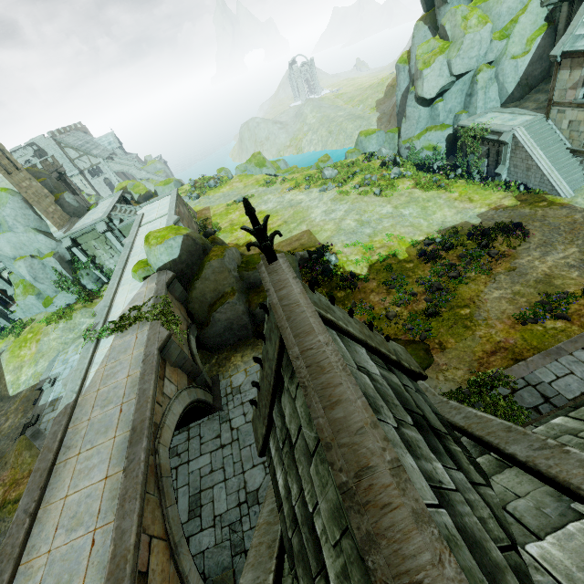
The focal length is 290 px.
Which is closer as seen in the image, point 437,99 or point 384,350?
point 384,350

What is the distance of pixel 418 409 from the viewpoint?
3.98 m

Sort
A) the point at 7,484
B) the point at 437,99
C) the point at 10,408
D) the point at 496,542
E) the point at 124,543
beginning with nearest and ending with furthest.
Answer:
the point at 496,542, the point at 124,543, the point at 7,484, the point at 10,408, the point at 437,99

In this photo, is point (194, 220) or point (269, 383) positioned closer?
point (269, 383)

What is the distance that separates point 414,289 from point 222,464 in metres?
14.2

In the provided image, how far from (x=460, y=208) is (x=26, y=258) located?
3599cm

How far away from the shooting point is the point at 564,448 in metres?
3.66

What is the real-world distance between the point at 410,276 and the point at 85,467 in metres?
18.5

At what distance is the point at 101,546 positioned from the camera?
7.38m

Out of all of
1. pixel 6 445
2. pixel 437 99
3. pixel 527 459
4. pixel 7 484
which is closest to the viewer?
pixel 527 459

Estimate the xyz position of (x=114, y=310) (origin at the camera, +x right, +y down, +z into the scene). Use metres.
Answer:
(-9.87, 1.04, 16.23)

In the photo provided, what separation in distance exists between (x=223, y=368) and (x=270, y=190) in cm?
2511

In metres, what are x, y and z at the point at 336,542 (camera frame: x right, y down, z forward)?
(0.39, 2.21, 2.57)

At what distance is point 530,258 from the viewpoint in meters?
17.0

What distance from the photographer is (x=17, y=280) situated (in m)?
27.7

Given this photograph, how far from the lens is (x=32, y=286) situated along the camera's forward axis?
27.5 m

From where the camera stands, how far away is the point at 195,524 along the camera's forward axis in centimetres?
1148

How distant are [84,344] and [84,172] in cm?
6452

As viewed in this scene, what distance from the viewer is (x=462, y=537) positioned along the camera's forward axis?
220 cm

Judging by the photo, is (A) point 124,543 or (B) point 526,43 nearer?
(A) point 124,543

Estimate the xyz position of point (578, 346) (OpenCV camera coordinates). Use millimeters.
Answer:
(11456, 2167, 11656)

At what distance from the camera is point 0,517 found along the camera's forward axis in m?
15.8

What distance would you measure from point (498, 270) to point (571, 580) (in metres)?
18.0
